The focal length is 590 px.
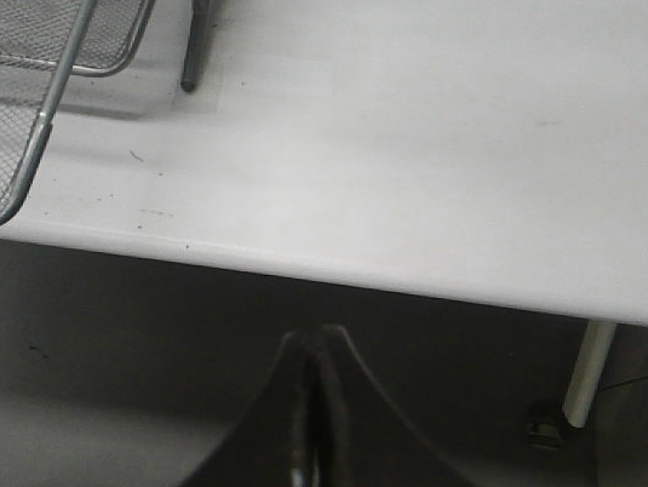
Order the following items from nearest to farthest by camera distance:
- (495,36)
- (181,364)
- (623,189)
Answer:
(623,189) < (495,36) < (181,364)

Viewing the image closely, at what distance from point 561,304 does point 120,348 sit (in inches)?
36.19

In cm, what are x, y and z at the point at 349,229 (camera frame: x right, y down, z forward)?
(1.6, -0.9, 36.8)

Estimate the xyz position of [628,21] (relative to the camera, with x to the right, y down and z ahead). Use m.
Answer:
(0.220, -0.161, 0.435)

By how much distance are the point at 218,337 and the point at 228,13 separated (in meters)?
0.783

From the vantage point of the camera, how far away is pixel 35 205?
0.364 m

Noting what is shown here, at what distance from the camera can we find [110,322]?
1121mm

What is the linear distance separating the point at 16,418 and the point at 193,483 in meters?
1.160

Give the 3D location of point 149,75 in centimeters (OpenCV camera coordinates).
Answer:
(-11.9, -11.4, 39.9)

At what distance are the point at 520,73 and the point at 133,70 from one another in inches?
10.47

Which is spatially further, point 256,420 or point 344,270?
point 344,270

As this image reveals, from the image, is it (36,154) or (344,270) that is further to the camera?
(344,270)

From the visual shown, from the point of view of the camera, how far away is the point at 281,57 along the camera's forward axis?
0.410 metres

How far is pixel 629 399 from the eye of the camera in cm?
91.7

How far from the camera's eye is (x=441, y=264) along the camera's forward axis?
14.30 inches

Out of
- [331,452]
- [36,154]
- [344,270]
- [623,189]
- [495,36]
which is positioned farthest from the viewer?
[495,36]

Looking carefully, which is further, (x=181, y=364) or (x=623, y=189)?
(x=181, y=364)

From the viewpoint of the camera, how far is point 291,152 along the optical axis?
0.385m

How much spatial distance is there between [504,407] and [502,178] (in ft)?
2.629

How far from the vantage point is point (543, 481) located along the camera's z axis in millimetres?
1049

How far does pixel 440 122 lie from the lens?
39.8 cm

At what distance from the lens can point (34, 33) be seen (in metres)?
0.395
